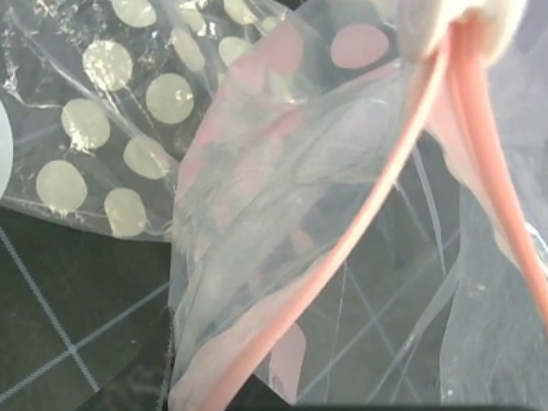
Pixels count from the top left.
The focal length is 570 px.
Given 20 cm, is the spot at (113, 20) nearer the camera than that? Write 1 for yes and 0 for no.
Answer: 0
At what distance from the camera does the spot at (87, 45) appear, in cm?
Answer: 32.1 cm
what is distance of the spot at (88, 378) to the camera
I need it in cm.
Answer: 27.4 cm
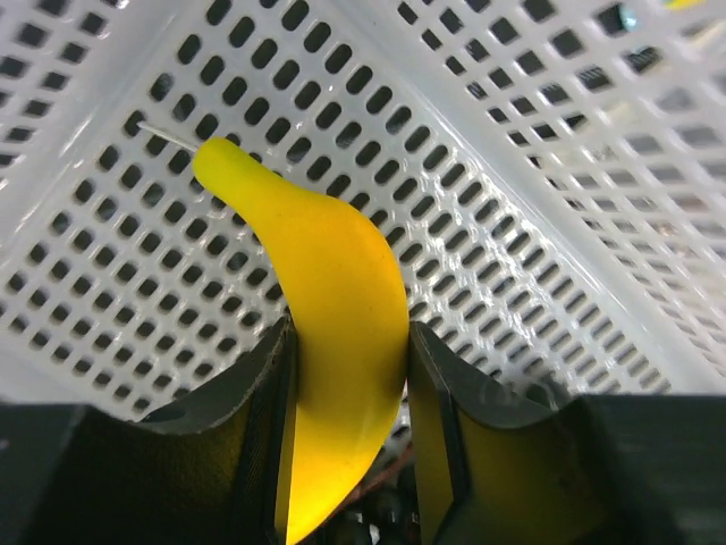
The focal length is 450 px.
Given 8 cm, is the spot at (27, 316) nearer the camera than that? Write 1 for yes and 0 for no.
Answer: 0
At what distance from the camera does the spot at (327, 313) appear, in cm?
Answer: 12.3 cm
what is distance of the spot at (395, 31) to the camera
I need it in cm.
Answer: 13.7 cm
